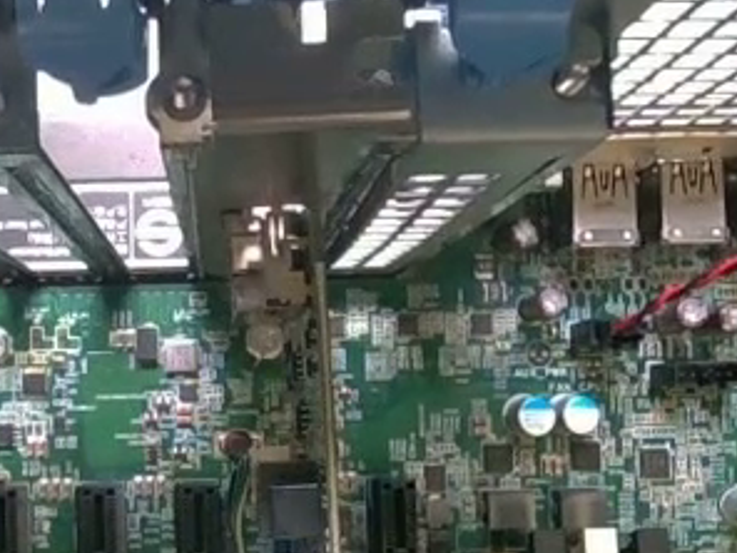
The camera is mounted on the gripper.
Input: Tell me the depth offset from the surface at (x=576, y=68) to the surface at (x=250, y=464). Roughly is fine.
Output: Roughly 9 cm farther from the camera.
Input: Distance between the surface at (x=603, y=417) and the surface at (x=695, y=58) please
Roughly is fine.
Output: Looks like 9 cm.
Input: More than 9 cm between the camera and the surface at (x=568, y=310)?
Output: yes
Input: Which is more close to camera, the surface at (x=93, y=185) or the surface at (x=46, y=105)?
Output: Pretty sure it's the surface at (x=46, y=105).
